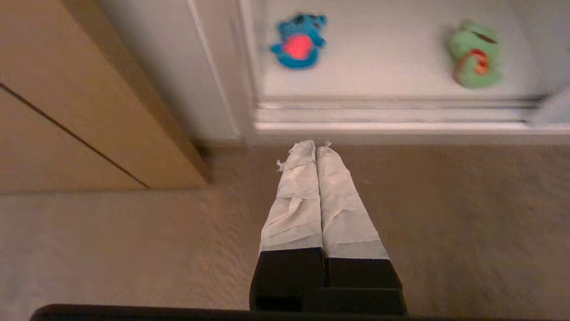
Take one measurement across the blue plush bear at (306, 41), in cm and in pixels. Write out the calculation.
Actual size: about 11.9 cm
Edges: (281, 39), (324, 43)
Apparent size = sqrt((324 - 281)^2 + (43 - 39)^2) = 43 px
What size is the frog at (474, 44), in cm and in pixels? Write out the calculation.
Actual size: about 17.6 cm
Edges: (472, 21), (478, 87)
Apparent size = sqrt((478 - 472)^2 + (87 - 21)^2) = 66 px
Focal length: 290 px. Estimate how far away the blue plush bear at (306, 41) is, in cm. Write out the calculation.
Depth = focal length * actual size / apparent size = 290 * 11.9 / 43 = 80.3 cm
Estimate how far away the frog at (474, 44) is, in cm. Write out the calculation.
Depth = focal length * actual size / apparent size = 290 * 17.6 / 66 = 77.3 cm
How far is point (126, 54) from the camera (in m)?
0.364
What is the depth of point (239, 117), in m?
0.670
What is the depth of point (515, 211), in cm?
71.4
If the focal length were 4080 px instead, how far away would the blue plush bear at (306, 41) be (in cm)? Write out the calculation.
Depth = focal length * actual size / apparent size = 4080 * 11.9 / 43 = 1129.1 cm
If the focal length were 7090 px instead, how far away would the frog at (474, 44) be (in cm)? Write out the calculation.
Depth = focal length * actual size / apparent size = 7090 * 17.6 / 66 = 1890.7 cm
